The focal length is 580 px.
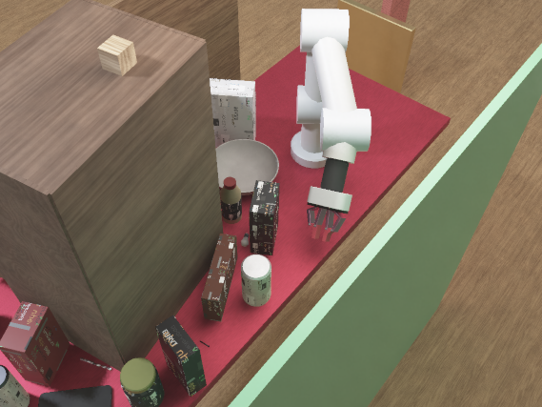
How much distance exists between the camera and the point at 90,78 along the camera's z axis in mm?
894

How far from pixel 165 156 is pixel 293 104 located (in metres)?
0.84

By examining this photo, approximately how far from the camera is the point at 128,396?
3.627ft

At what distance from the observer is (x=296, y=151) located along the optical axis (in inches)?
62.27

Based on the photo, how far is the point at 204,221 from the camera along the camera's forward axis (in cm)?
124.4

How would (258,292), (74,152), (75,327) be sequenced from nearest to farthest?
(74,152) → (75,327) → (258,292)

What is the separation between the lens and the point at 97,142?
31.82 inches

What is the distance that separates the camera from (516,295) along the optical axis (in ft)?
7.98

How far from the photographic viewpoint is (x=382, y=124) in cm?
170.1

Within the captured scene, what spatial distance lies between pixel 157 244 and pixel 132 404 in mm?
329

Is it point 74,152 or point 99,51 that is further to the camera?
point 99,51

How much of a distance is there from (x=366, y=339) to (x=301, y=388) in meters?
0.34

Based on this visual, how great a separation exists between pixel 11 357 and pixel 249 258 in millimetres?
507

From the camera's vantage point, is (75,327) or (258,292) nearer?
(75,327)

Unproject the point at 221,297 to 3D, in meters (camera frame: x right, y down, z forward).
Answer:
(-0.107, 0.203, 1.252)

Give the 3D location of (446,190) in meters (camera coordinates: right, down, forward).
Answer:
(0.328, -0.025, 1.092)

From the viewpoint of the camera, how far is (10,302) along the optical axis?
1320 mm

